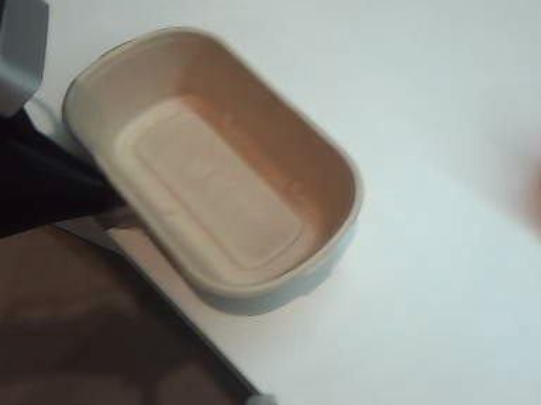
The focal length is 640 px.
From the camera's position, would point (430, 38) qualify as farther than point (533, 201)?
Yes

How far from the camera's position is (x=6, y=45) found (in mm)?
255

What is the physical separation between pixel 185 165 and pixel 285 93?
8.9 cm

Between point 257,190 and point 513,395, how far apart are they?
191 mm

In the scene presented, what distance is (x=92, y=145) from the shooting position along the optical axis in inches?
15.70

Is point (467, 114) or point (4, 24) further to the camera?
point (467, 114)

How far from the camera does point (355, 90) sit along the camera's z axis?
1.470 feet

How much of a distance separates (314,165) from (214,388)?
2.587 ft

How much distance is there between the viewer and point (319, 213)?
1.302ft

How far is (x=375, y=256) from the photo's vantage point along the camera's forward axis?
388mm

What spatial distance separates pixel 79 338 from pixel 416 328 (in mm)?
899

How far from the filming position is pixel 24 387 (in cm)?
111.3

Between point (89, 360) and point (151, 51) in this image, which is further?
point (89, 360)

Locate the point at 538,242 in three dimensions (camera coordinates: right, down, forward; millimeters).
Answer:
(165, 25, 389)

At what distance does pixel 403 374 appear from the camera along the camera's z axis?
35.5 cm

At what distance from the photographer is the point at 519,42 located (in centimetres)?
46.6

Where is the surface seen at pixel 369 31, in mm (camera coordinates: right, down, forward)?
(75, -129, 474)
